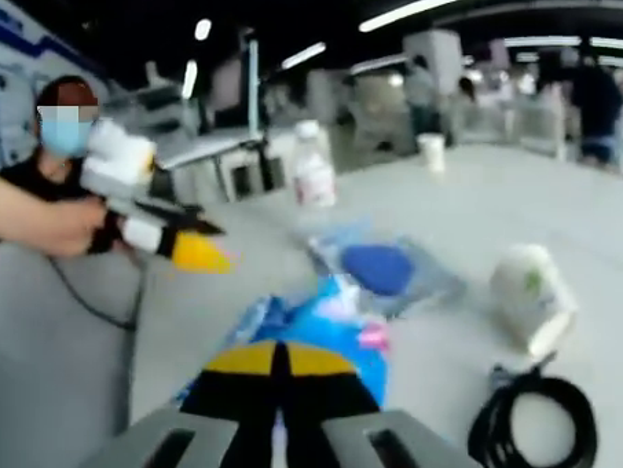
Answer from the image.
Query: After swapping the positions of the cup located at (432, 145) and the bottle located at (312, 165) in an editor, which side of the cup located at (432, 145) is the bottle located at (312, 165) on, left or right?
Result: right
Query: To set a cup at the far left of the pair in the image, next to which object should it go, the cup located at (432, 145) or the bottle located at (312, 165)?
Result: the bottle
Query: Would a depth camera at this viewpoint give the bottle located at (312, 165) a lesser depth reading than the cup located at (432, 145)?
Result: yes
